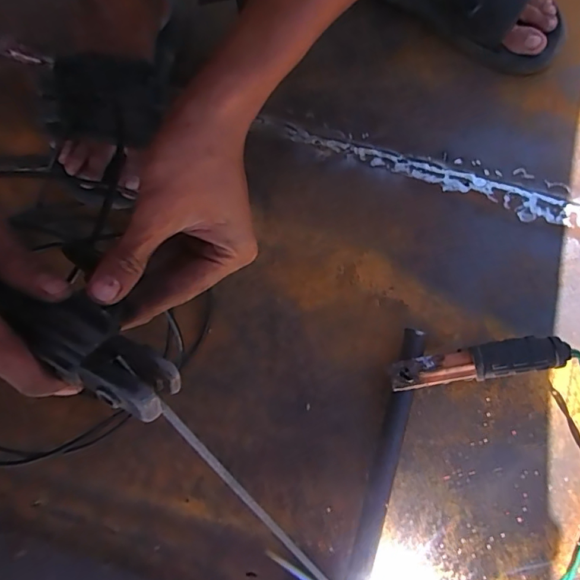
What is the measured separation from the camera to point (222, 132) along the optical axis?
0.855ft

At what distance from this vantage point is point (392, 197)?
0.454m

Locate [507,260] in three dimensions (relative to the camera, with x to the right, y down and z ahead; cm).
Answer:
(21.5, -2.9, 42.7)

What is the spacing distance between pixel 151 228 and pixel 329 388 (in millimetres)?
236

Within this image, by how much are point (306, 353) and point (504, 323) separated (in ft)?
0.622

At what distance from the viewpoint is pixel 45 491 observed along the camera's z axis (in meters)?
0.436

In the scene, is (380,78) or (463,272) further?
(380,78)

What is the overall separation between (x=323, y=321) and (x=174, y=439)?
0.168 metres

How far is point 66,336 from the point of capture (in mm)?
241

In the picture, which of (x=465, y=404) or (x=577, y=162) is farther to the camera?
(x=577, y=162)

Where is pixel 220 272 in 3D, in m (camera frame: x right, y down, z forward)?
(-0.039, -0.011, 0.285)

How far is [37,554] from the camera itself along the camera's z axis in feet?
1.381

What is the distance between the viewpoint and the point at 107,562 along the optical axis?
1.364 ft

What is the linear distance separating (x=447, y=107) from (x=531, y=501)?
0.395 metres

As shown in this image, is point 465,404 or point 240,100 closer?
point 240,100

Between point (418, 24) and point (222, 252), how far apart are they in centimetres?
39.4

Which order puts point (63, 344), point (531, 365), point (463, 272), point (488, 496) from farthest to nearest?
point (463, 272) → point (488, 496) → point (531, 365) → point (63, 344)

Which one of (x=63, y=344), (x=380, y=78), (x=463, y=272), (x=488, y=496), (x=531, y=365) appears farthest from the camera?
(x=380, y=78)

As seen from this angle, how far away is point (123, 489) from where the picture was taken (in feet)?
1.404

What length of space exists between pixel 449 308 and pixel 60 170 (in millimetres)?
398

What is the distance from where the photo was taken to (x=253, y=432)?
426 mm

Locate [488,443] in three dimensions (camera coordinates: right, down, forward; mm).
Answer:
(179, 136, 393)

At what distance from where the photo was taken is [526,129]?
1.503 feet
